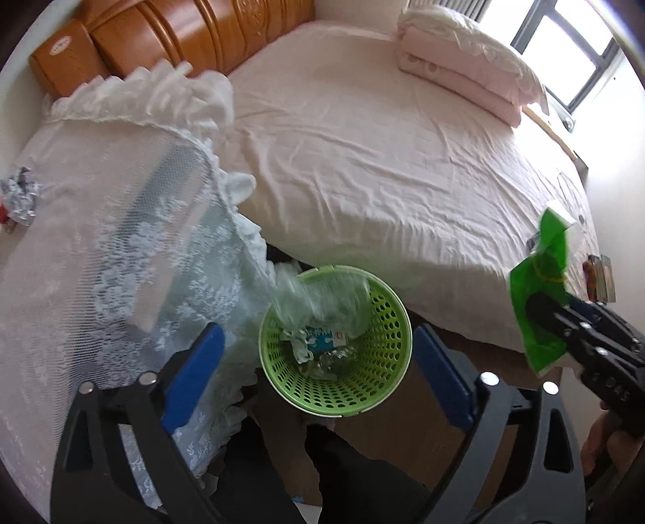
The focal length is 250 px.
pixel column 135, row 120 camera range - 0.17 m
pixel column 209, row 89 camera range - 0.19 m
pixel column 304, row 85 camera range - 0.66 m
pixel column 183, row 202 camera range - 0.19 m
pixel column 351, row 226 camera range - 0.51 m
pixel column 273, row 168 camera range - 0.53 m
